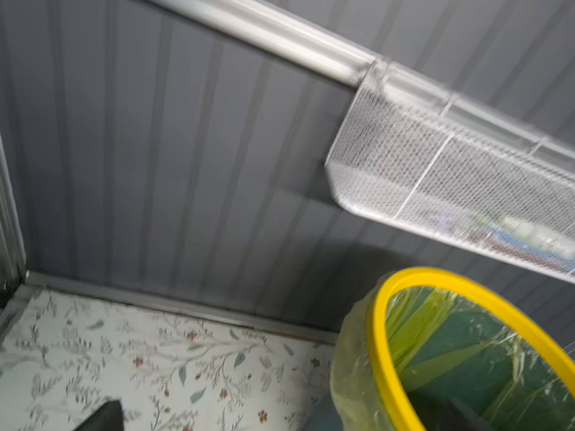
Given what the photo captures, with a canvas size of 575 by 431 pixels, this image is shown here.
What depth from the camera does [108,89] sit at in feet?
1.264

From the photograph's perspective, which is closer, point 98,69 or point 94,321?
point 98,69

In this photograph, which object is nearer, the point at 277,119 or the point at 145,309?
the point at 277,119

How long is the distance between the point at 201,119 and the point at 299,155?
5.37 inches

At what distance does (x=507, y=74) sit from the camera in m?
0.397

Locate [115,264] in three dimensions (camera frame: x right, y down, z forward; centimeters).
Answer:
(-30.6, 8.3, 55.2)

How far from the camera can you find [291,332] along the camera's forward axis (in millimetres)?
638

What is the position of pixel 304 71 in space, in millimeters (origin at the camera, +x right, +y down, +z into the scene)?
(19, -157, 385)

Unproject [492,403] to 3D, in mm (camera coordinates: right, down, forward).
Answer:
(268, 231, 408)

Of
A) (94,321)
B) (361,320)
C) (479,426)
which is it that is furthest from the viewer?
(94,321)

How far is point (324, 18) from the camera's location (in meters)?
0.355

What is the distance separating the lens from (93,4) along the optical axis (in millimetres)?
338

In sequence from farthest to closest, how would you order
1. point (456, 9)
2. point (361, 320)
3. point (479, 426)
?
point (456, 9)
point (361, 320)
point (479, 426)

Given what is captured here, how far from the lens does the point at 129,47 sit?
1.187 feet

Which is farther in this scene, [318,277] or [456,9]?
[318,277]

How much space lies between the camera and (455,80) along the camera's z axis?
399 mm

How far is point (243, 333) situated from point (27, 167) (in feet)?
1.365

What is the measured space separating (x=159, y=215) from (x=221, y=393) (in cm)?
28.3

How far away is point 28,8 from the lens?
337 millimetres

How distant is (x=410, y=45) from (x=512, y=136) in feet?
0.579

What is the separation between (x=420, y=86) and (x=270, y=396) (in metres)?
0.478

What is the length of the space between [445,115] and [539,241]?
19.8 centimetres

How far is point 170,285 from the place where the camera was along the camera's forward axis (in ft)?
1.931
